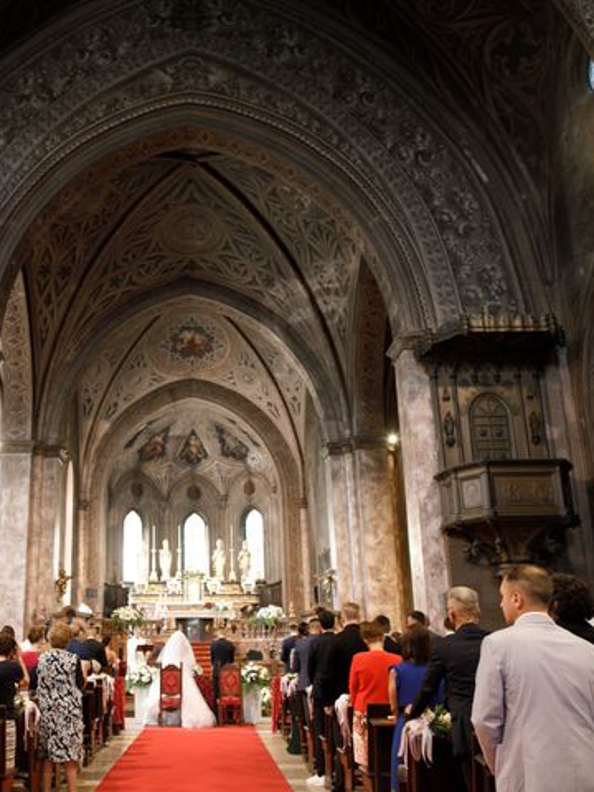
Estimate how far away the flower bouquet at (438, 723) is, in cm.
527.7
